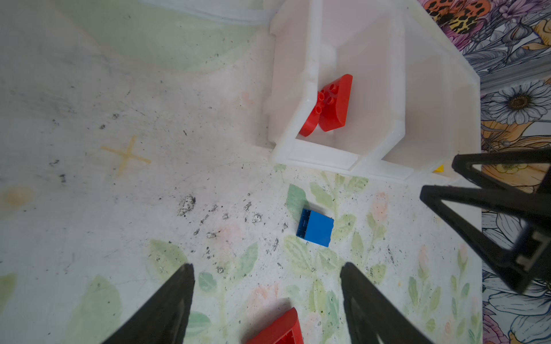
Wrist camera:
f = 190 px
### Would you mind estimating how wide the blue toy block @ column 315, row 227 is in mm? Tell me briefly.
roughly 40 mm

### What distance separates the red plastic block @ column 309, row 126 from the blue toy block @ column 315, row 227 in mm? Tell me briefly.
Around 106 mm.

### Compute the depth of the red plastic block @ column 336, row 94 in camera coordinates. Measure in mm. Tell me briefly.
Roughly 222 mm from the viewpoint.

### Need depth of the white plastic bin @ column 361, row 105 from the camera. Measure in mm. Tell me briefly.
I'd estimate 219 mm.

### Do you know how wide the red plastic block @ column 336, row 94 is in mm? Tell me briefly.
Something like 28 mm.

